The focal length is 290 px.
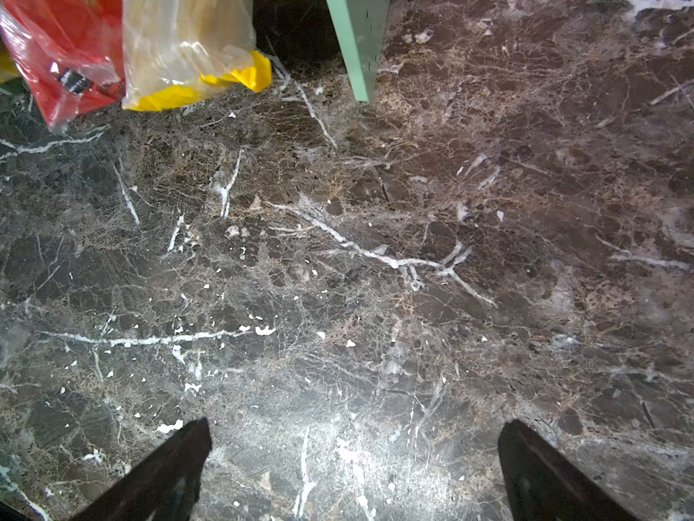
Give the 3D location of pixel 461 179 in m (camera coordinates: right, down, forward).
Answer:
(0.099, -0.065, 0.251)

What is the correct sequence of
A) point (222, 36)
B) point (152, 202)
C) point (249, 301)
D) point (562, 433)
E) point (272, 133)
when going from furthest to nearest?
point (152, 202), point (272, 133), point (249, 301), point (562, 433), point (222, 36)

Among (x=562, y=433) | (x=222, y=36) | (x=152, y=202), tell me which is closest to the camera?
(x=222, y=36)

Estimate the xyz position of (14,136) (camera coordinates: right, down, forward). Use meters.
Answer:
(-0.453, -0.159, 0.413)

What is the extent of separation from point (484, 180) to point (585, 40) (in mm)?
135

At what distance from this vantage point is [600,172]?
0.735ft

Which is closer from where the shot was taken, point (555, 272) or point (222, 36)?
point (222, 36)

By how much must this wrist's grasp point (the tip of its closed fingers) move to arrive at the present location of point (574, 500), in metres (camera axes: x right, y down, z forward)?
(0.045, -0.008, -0.037)

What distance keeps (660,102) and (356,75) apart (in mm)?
235

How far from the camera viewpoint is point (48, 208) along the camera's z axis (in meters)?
0.378

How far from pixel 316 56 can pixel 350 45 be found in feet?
0.384

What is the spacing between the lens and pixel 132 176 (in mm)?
351

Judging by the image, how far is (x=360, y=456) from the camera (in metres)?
0.241

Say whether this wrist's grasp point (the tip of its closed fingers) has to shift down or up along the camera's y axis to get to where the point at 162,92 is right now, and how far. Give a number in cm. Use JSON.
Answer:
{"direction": "up", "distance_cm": 13.5}

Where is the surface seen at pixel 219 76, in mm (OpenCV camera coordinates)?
(-62, -84, 146)

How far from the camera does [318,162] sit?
0.291 meters

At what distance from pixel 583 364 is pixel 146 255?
1.381 feet

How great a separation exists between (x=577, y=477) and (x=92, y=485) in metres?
0.440

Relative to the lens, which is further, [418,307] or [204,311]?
[204,311]

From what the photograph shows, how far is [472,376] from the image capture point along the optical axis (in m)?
0.226

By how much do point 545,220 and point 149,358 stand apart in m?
0.395

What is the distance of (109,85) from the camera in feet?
0.532

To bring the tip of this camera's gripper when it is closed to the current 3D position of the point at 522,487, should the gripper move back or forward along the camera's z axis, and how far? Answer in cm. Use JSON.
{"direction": "back", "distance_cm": 1.7}

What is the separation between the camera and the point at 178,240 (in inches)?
12.65

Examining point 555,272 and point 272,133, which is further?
point 272,133

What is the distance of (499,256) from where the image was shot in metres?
0.233

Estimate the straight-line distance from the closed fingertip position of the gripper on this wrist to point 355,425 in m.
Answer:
0.172
